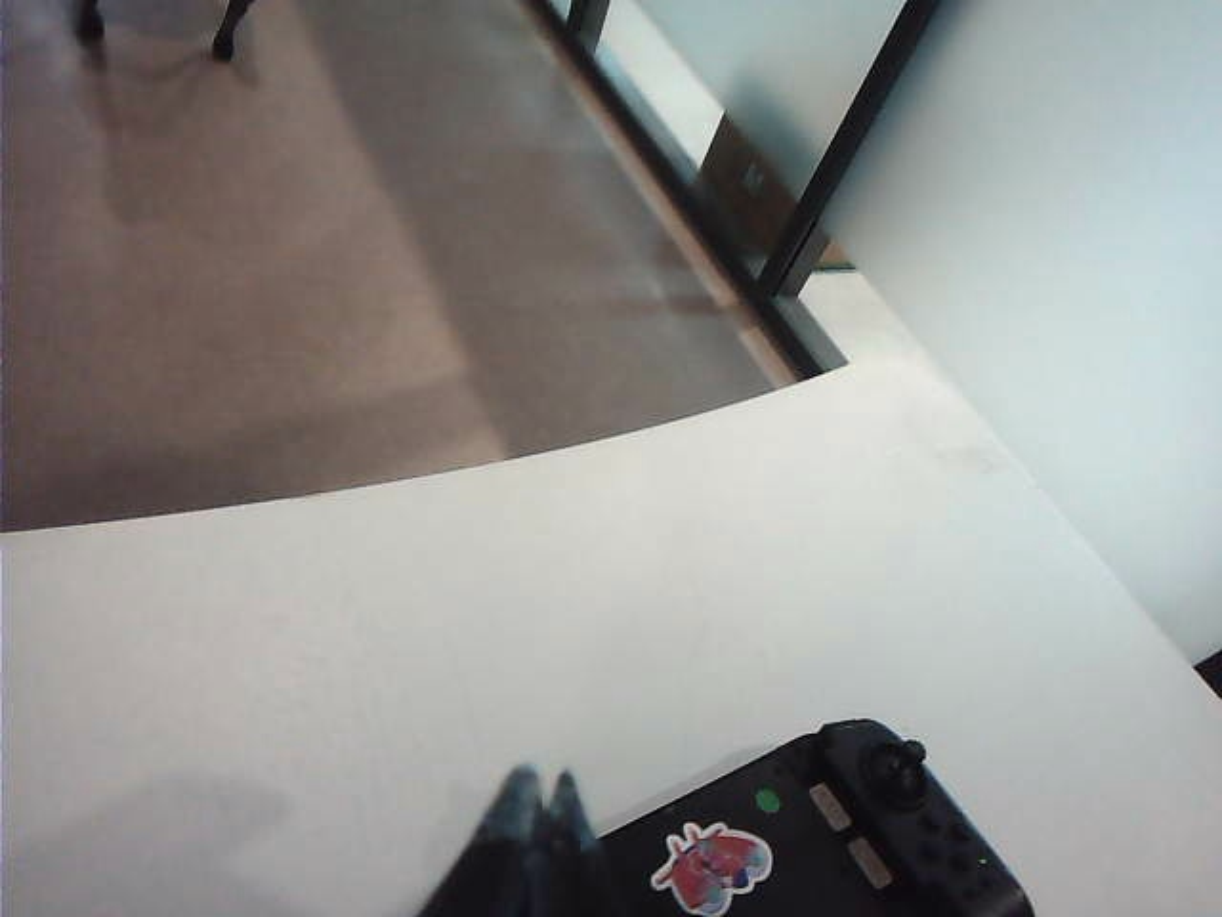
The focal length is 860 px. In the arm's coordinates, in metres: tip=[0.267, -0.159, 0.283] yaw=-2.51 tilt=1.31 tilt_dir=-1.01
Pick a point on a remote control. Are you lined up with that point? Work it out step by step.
Remote control: pixel (821, 862)
Where the gripper would land if lowered straight down: below the picture
Error right in the picture: about 0.158 m
Error up in the picture: about 0.100 m
Picture right, in the arm's axes = (cos(yaw), sin(yaw)) = (cos(-2.51), sin(-2.51)) = (-0.807, -0.590)
Picture up, in the arm's axes = (-sin(yaw), cos(yaw)) = (0.590, -0.807)
Move = error right * picture right + error up * picture up = 0.158 * (-0.807, -0.590) + 0.100 * (0.590, -0.807) = (-0.069, -0.174) m
New position = tip + move = (0.267, -0.159) + (-0.069, -0.174) = (0.198, -0.333) m
Distance to move = sqrt((-0.069)^2 + (-0.174)^2) = 0.187 m
Lined up (within 0.02 m)? 0.187 >= 0.02, so no
